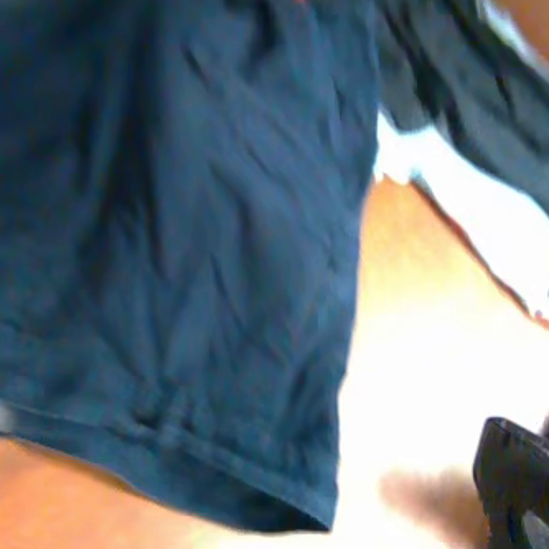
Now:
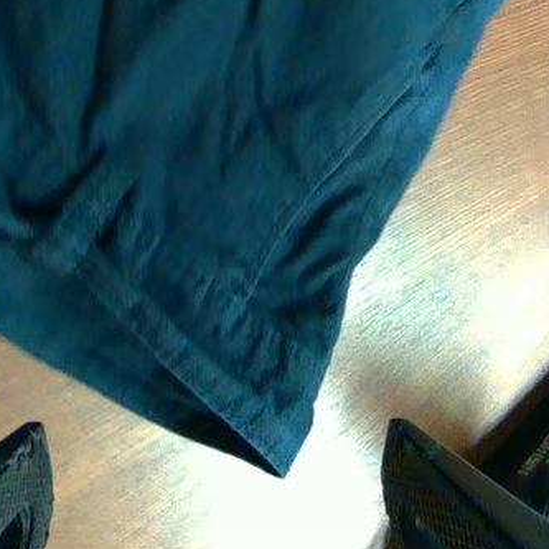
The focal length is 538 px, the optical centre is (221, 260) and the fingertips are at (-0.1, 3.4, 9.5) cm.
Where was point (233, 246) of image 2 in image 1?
[252, 407]
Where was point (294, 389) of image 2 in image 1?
[316, 473]
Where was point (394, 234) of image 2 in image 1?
[360, 371]
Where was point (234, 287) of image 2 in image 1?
[261, 428]
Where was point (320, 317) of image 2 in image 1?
[321, 430]
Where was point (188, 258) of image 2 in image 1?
[230, 420]
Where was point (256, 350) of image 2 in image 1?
[286, 458]
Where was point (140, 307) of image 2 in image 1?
[215, 451]
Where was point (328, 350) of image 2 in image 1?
[332, 447]
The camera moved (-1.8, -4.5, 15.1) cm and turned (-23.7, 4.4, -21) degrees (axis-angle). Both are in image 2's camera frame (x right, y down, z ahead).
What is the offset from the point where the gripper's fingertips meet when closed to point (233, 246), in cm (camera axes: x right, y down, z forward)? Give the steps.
Match in image 1: (252, 407)
Lens distortion: small
With the camera's turn undone = (252, 407) rotated by (23.7, -4.4, 21) degrees = (198, 179)
Shift in y = 179 - 246 = -67 px
Pixels from centre = 179 - 260 = -81 px
Depth = (focal length * move down - pixels from centre * move ahead) / shift = (538 * (-4.5) - (-81) * 15.1) / (-67) = (-2421 - (-1223.1)) / (-67) = -1197.9 / (-67) = 17.9 cm
Right of the camera = (x - centre x) * depth / focal length = (233 - 221) * 17.9 / 538 = 0.4 cm
Down from the camera = (y - centre y) * depth / focal length = (246 - 260) * 17.9 / 538 = -0.5 cm
From the fingertips = (right, down, depth) - fingertips = (0.4, -0.5, 17.9) - (-0.1, 3.4, 9.5) = (0.5, -3.9, 8.4) cm
Between the fingers? no
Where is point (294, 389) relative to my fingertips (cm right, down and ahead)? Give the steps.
Match in image 1: (316, 473)
Lens distortion: small
With the camera's turn undone = (316, 473) rotated by (23.7, -4.4, 21) degrees = (232, 255)
Shift in y = 255 - 389 = -134 px
Pixels from centre = 255 - 260 = -5 px
Depth = (focal length * move down - pixels from centre * move ahead) / shift = (538 * (-4.5) - (-5) * 15.1) / (-134) = (-2421 - (-75.5)) / (-134) = -2345.5 / (-134) = 17.5 cm
Right of the camera = (x - centre x) * depth / focal length = (294 - 221) * 17.5 / 538 = 2.4 cm
Down from the camera = (y - centre y) * depth / focal length = (389 - 260) * 17.5 / 538 = 4.2 cm
From the fingertips = (right, down, depth) - fingertips = (2.4, 4.2, 17.5) - (-0.1, 3.4, 9.5) = (2.5, 0.8, 8.0) cm
Between the fingers? no
